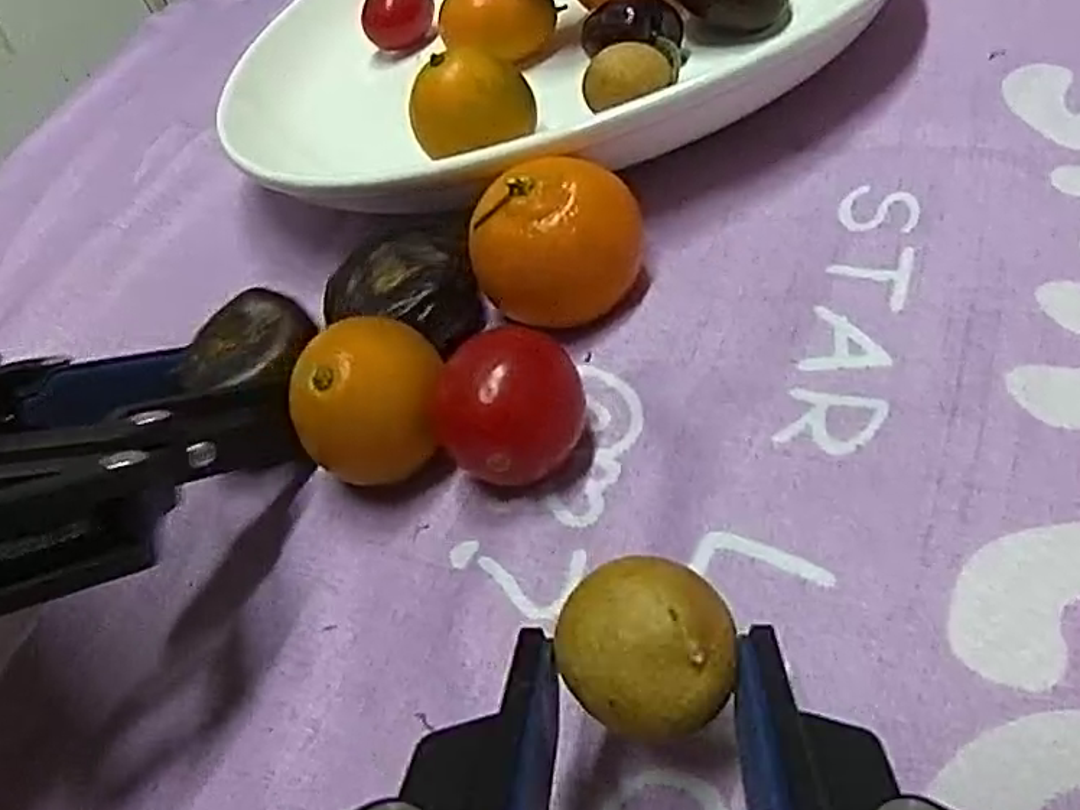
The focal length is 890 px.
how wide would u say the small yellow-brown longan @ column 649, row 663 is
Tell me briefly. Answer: Measured across, the small yellow-brown longan @ column 649, row 663 comes to 2.5 cm.
